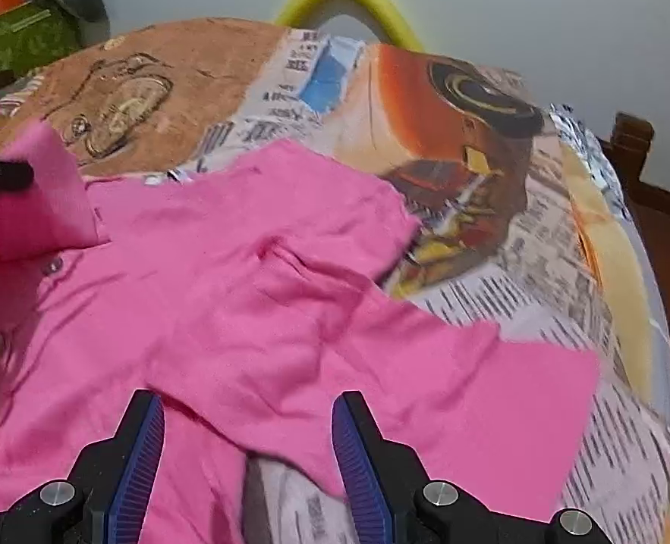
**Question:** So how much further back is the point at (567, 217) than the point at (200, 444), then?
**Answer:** ~21.1 cm

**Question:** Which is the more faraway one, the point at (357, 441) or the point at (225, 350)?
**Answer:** The point at (225, 350)

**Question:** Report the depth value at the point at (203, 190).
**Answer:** ~30.6 cm

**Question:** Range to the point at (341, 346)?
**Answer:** ~21.4 cm

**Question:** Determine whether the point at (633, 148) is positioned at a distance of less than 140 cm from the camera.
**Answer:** Yes

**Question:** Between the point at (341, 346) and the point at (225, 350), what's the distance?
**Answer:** ~5.3 cm

